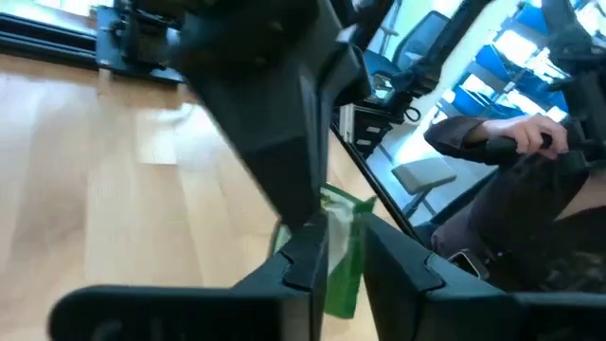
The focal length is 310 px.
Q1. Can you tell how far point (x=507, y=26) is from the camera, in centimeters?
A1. 309.7

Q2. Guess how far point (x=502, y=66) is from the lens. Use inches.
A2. 122.6

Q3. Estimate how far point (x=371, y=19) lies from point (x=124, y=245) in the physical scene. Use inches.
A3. 21.1

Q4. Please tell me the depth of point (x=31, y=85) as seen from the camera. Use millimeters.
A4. 371

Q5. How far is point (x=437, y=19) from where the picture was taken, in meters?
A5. 2.771

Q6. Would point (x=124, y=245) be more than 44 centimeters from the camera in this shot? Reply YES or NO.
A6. NO

